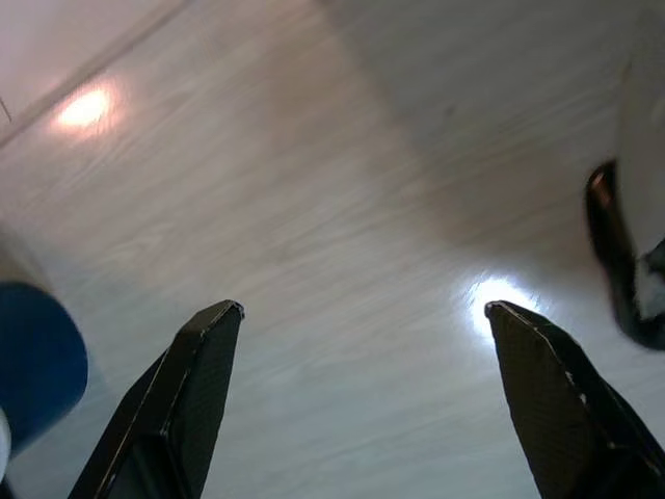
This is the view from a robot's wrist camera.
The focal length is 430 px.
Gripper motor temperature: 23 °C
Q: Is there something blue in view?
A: Yes, at the left edge.
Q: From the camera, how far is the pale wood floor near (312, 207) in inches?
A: 19.9 inches
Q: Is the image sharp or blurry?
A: Somewhat blurry.
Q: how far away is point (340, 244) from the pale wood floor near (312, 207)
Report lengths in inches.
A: 2.2 inches
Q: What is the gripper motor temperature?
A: The gripper motor temperature is 23 °C.
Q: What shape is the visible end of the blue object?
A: Rounded.
